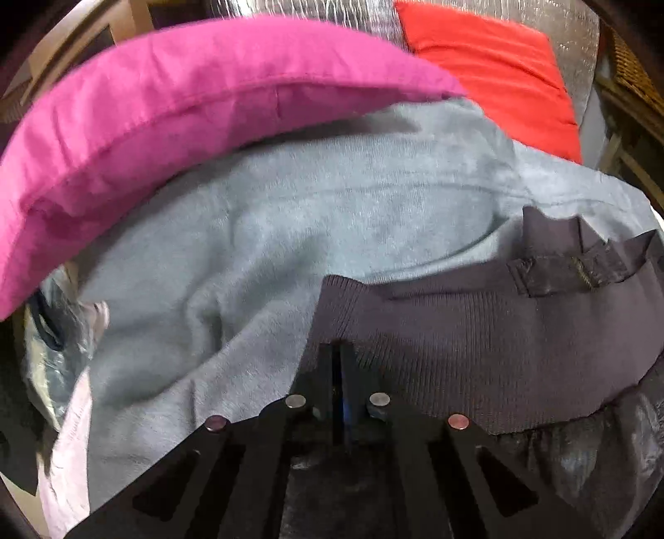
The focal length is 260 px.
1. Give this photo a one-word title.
Fabrics
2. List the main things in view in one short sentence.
There are pink and red pillows, a grey cloth, a dark ribbed garment, silvery material and a black gripper.
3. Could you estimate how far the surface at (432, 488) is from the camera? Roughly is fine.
4 centimetres
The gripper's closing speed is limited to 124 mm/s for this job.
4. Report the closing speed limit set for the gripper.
The gripper's closing speed limit is 124 mm/s.
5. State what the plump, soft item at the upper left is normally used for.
Resting or cushioning the head
